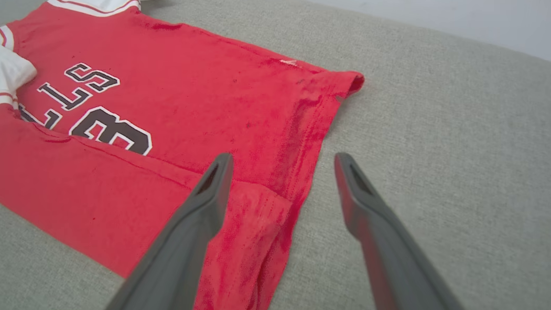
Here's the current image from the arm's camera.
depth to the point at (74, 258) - 0.191m
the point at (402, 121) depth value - 0.233m
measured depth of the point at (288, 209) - 0.183m
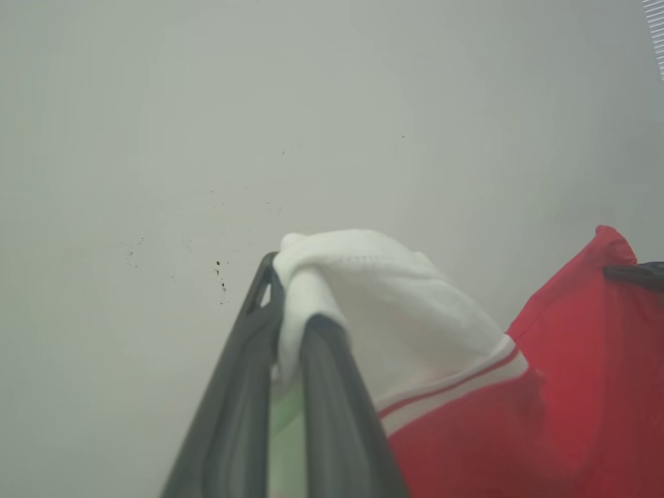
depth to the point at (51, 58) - 0.365m
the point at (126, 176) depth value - 0.405m
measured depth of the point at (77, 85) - 0.377m
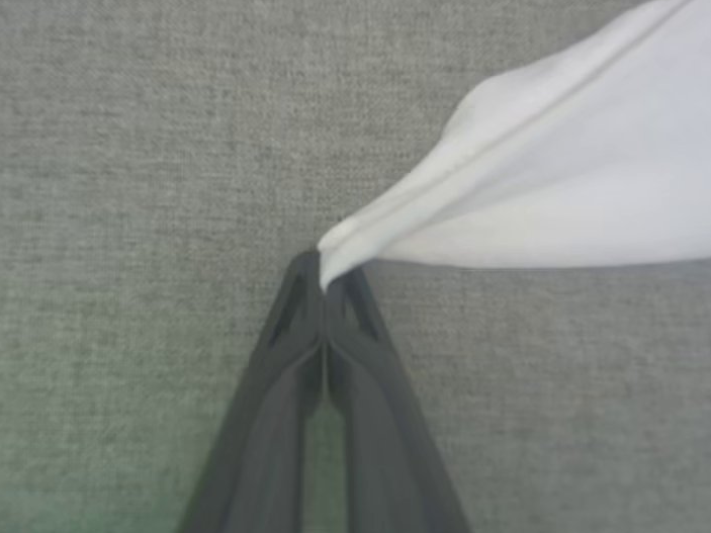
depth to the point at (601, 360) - 0.105m
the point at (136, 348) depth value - 0.095m
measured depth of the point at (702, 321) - 0.109m
